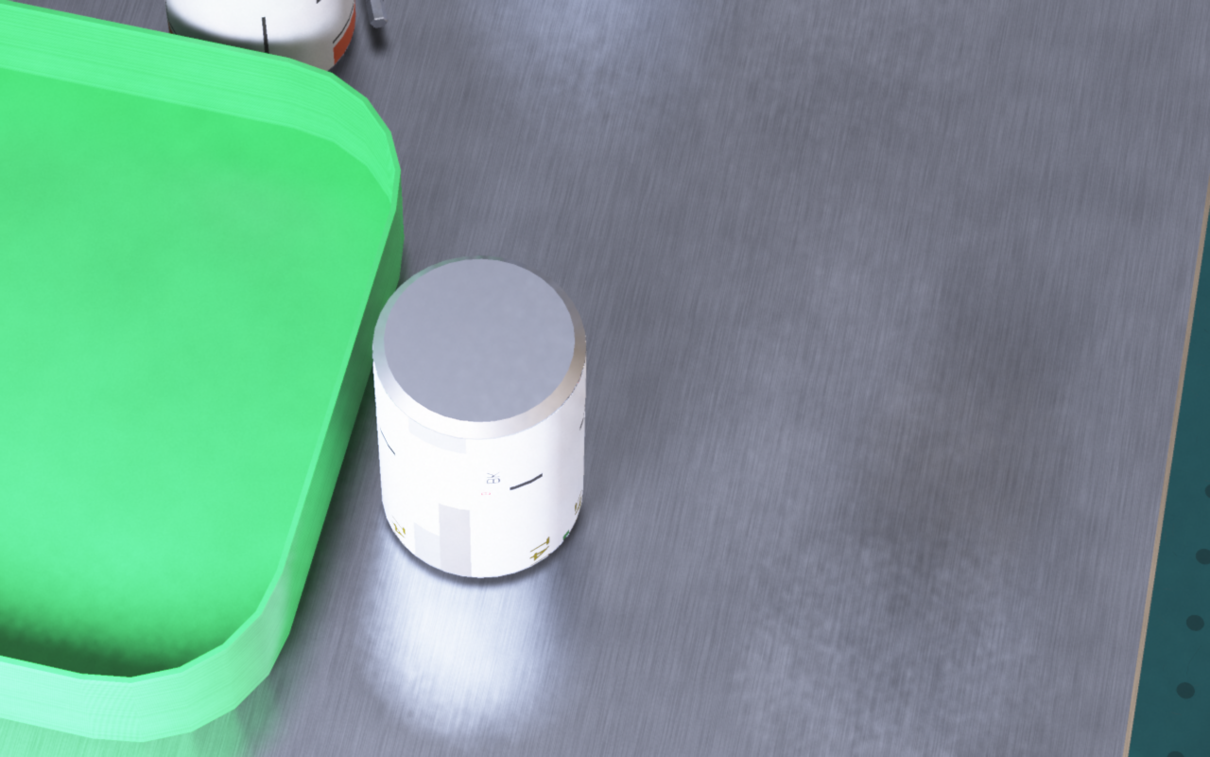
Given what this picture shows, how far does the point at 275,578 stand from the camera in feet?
4.553

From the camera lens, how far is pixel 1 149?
60.26 inches

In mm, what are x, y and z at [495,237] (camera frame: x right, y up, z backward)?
(-42, 54, -1518)

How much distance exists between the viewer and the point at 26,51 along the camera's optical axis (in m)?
1.536

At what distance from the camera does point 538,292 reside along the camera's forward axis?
4.514 ft

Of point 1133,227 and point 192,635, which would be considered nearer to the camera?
point 192,635

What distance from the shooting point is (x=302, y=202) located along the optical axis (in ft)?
4.989

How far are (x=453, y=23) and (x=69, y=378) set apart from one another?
0.714 feet

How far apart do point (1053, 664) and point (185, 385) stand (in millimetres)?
338

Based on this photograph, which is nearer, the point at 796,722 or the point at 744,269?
the point at 796,722

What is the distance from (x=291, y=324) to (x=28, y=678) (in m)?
0.190

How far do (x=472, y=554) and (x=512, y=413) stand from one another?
90 mm

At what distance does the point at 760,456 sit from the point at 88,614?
25.4cm

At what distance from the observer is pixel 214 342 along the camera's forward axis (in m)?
1.488

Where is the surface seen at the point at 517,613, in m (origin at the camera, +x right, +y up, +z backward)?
(-0.032, -0.085, -1.436)

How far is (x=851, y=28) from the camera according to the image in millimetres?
1570

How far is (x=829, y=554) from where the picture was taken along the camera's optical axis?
1450 millimetres

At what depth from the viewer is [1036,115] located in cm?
155.1

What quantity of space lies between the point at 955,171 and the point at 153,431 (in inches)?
12.88

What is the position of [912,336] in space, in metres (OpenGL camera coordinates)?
(0.117, 0.016, -1.498)
